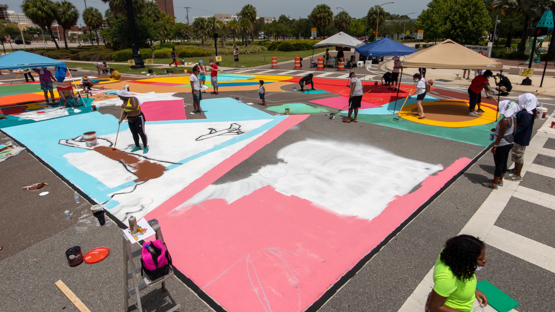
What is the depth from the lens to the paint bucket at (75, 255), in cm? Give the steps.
Opposite edges: (71, 247), (77, 265)
Real size across the view ≈ 29.3 cm
Size in the image = √((77 - 71)² + (265 - 247)²) = 19 px
Focal length ≈ 290 px
Depth = focal length × real size / size in the image = 290 × 29.3 / 19 = 447.2 cm
